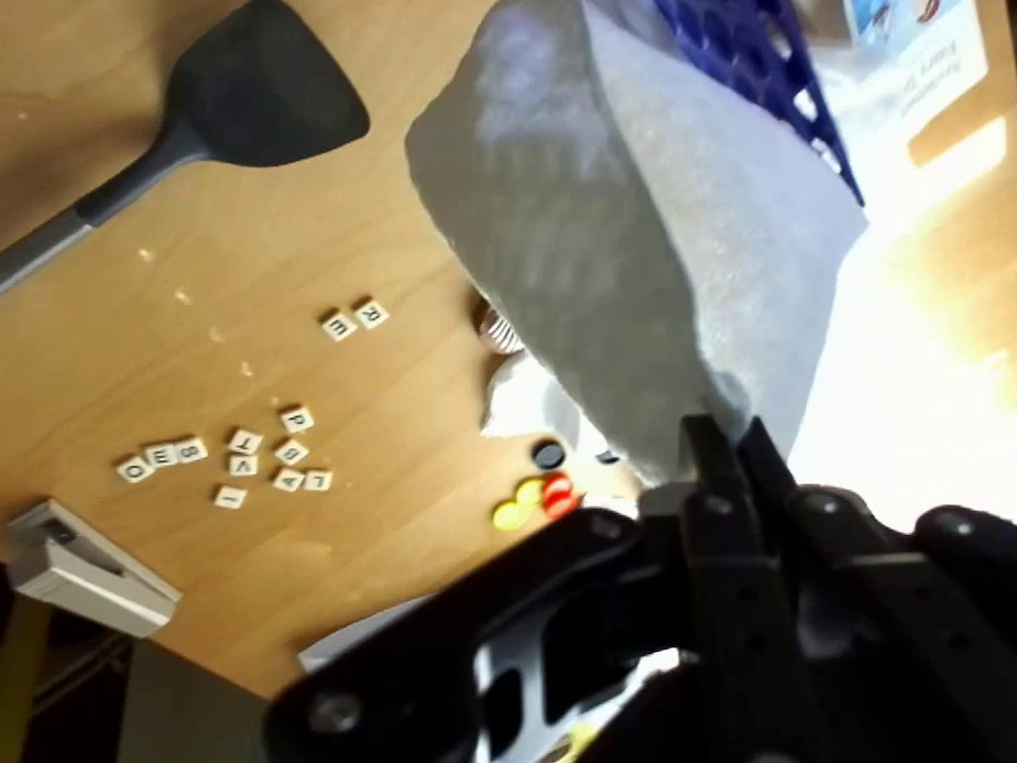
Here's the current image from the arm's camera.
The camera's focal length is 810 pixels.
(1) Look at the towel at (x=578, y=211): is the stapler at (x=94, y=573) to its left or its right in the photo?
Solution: left
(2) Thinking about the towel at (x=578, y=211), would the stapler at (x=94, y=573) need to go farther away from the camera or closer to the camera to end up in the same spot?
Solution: closer
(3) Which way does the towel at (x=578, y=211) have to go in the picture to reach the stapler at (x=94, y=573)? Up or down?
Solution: down
